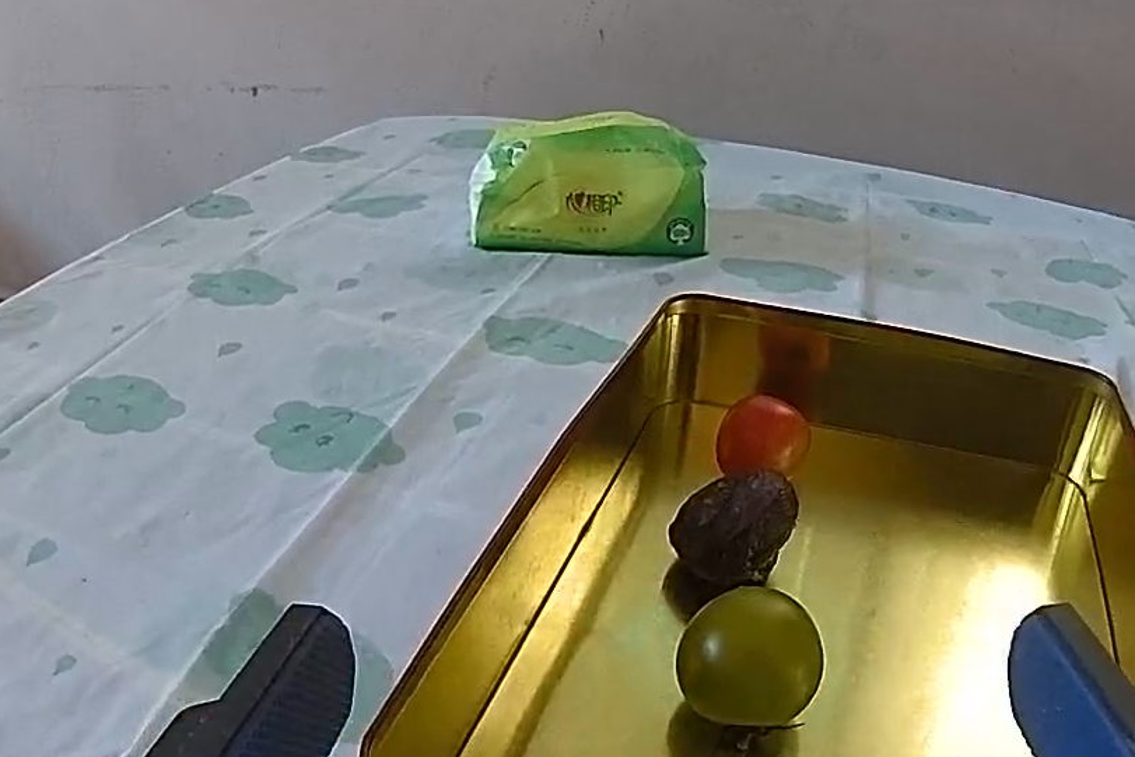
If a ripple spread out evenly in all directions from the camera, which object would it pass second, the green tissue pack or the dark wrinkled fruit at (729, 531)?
The green tissue pack.
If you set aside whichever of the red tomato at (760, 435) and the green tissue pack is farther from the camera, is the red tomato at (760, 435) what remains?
Yes.
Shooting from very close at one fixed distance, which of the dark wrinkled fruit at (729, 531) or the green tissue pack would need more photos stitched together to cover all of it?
The green tissue pack.
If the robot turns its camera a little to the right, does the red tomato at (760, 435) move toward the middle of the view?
Yes.
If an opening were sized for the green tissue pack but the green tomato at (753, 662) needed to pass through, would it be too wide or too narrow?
Too wide.
